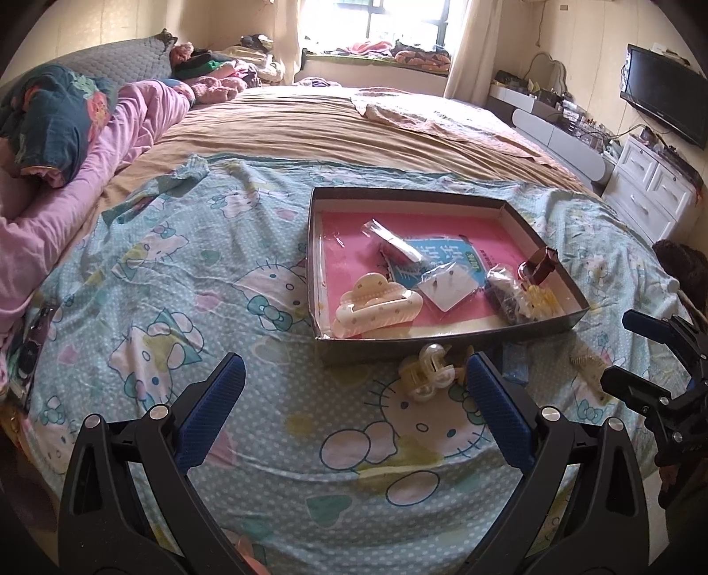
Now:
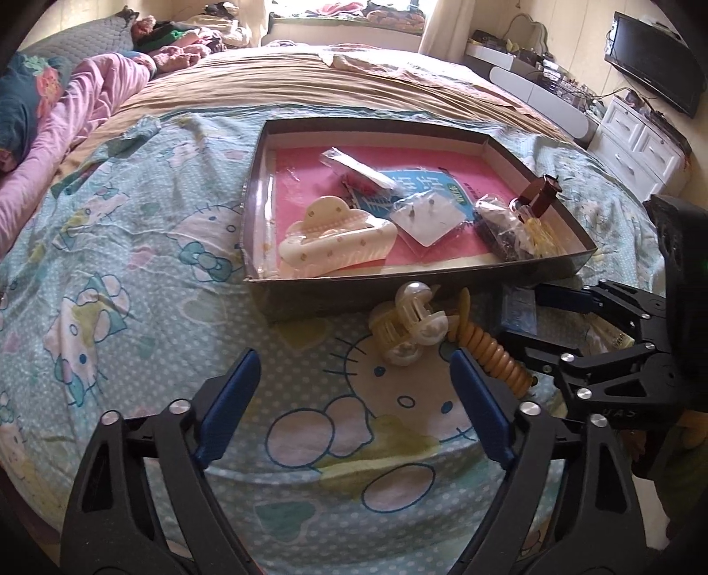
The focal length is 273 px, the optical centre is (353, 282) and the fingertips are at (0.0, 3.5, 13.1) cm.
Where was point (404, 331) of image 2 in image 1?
[424, 377]
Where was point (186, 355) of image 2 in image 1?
[259, 387]
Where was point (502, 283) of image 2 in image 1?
[502, 342]
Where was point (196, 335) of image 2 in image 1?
[266, 372]
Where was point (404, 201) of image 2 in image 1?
[429, 273]
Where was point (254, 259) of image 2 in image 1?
[316, 319]
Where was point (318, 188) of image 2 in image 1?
[360, 256]
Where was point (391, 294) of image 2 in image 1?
[416, 351]
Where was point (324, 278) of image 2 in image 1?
[370, 339]
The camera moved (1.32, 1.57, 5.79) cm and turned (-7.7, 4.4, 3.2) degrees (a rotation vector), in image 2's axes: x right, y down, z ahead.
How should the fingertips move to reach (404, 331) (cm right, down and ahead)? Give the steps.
In image 1: (424, 377)
Lens distortion: small
Corrected for the turn = (424, 377) rotated by (7.7, -4.4, -3.2) degrees = (404, 333)
Disparity in y = 333 - 331 = 2 px, too small to triangulate
Depth by eye ≈ 13.5 cm
Right of the camera = (x - centre x) × depth / focal length = (404 - 353) × 13.5 / 273 = 2.5 cm
Down from the camera = (y - centre y) × depth / focal length = (331 - 282) × 13.5 / 273 = 2.4 cm
Offset = (right, down, depth) - fingertips = (2.5, 2.4, 13.5) - (0.0, 3.5, 13.1) = (2.5, -1.1, 0.4) cm
Between the fingers? maybe
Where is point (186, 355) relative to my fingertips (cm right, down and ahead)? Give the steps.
In image 1: (259, 387)
Lens distortion: too large to triangulate
Depth by eye ≈ 13.1 cm
Right of the camera ≈ -9.5 cm
Down from the camera ≈ 4.2 cm
Offset = (right, down, depth) - fingertips = (-9.5, 4.2, 13.1) - (0.0, 3.5, 13.1) = (-9.5, 0.7, 0.0) cm
Between the fingers? no
